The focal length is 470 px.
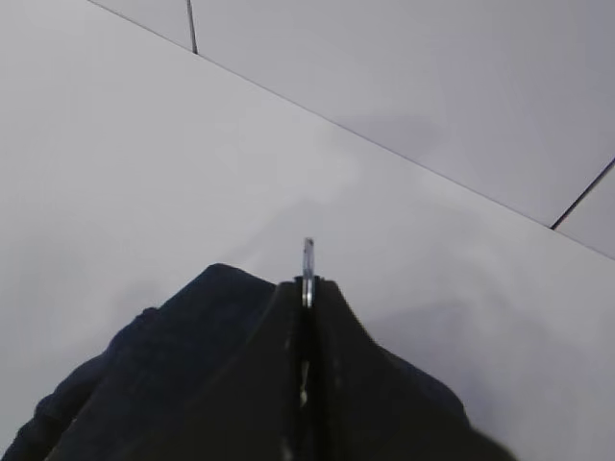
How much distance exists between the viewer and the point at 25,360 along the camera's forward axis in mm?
323

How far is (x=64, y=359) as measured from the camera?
327mm

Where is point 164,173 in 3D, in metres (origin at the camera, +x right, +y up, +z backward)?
(-0.133, 0.036, -0.434)

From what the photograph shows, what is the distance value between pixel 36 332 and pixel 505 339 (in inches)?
13.64

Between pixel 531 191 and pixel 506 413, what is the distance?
0.647 feet

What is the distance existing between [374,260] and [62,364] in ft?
0.800

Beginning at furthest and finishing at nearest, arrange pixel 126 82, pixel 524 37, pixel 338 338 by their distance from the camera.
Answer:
pixel 126 82, pixel 524 37, pixel 338 338

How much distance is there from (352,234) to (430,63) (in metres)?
0.157

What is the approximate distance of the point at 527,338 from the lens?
0.369 metres

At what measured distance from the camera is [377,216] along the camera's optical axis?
1.405 ft

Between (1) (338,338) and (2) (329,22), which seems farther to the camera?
(2) (329,22)

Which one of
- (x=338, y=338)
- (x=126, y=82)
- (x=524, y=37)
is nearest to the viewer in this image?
(x=338, y=338)

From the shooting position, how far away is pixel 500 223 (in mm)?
438

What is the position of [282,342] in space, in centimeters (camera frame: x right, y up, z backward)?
(-0.5, -2.4, -8.7)

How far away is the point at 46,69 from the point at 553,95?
486 millimetres

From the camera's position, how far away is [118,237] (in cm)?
39.0

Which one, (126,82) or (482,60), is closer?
(482,60)

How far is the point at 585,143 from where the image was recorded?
1.212 ft

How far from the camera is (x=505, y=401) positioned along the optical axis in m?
0.339

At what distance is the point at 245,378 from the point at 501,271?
37.3 cm

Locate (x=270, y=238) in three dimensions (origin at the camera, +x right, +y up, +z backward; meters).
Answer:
(-0.034, -0.022, -0.403)

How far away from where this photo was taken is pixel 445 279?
39.5 centimetres

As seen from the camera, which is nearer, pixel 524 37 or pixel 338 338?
pixel 338 338
